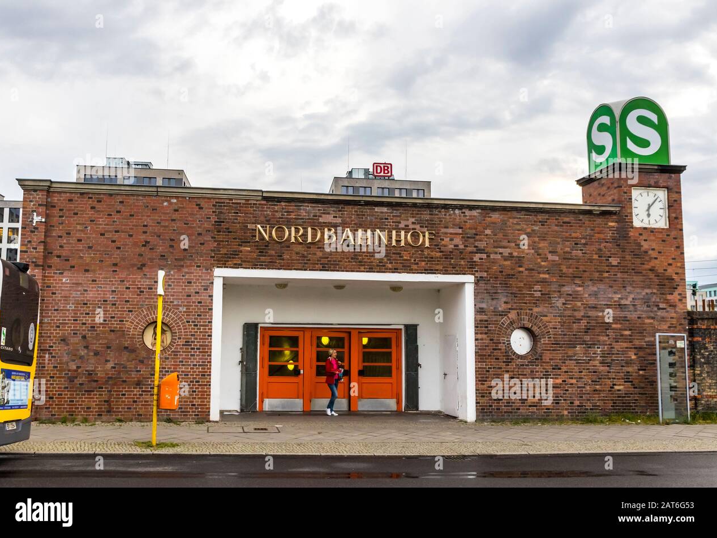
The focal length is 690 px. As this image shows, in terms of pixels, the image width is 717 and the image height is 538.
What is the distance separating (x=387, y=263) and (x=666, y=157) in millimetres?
8448

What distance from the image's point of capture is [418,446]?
13.0 m

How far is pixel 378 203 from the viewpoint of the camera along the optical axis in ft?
56.2

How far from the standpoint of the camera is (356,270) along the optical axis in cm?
1670

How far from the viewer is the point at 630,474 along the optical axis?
34.1ft

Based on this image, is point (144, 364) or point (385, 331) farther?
point (385, 331)

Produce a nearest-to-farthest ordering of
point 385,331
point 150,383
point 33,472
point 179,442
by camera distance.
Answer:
point 33,472, point 179,442, point 150,383, point 385,331

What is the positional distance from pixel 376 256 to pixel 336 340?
125 inches

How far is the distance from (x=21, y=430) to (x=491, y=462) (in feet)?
25.0

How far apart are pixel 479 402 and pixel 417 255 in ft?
12.8

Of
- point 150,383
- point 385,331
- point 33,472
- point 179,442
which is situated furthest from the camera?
point 385,331

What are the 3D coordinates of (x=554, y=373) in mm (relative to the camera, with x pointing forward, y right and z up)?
(17167, 4907, -2610)

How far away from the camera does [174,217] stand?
52.7 feet

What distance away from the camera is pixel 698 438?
1477cm

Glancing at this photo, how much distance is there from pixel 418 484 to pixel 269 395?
374 inches

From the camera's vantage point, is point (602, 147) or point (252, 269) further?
point (602, 147)

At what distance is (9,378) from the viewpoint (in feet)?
34.4

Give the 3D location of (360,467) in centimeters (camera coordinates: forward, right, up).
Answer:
(1078, 3, -312)

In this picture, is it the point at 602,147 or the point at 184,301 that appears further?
the point at 602,147

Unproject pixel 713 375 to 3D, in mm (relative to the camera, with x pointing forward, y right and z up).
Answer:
(18160, 9383, -2817)

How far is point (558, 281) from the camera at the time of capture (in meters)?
17.5

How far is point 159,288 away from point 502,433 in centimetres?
793

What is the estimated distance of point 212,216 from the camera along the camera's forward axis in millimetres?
16232
